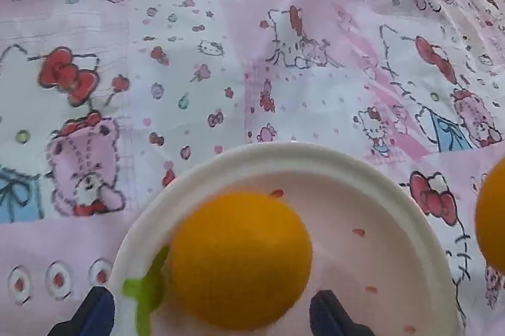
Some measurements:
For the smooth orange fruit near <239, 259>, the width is 6.1 centimeters.
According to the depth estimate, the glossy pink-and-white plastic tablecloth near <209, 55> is 18.0 centimeters from the camera.
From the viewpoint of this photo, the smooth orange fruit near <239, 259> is 11.7 centimeters away.
